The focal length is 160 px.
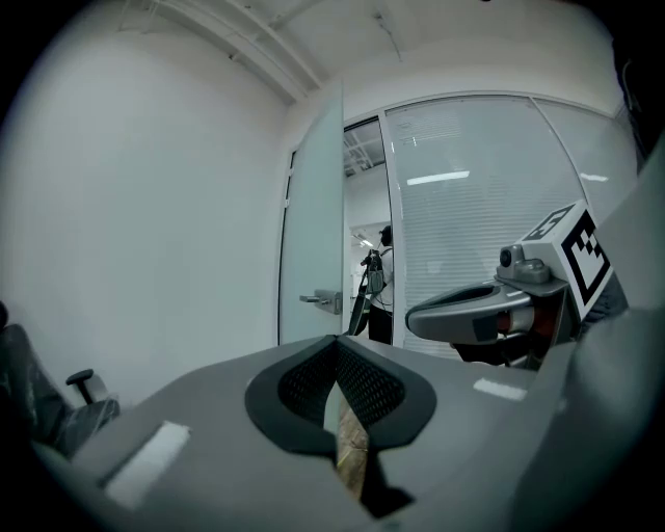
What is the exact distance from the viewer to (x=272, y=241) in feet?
3.70

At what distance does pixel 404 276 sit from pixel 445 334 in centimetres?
64.0

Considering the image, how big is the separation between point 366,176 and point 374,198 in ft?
1.57

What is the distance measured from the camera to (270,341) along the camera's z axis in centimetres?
106.4

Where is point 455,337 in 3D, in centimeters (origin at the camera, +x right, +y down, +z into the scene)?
(9.8, 5.8, 10.1)

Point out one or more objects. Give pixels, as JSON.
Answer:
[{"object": "tripod", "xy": [376, 280]}, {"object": "door", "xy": [312, 217]}]

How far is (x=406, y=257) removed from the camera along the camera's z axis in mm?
708

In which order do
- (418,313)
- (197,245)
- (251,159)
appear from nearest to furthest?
1. (418,313)
2. (197,245)
3. (251,159)

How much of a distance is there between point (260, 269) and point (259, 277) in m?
0.06

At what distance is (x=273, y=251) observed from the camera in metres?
1.13

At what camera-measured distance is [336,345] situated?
0.10 metres

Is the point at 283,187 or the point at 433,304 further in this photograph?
the point at 283,187

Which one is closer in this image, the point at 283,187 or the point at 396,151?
the point at 396,151

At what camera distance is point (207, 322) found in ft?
2.45

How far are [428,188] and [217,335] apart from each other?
1.44 m

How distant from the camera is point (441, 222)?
639 mm

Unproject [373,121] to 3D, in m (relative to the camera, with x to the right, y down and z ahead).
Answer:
(0.283, -1.011, 0.854)

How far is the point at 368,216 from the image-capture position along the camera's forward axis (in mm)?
2329
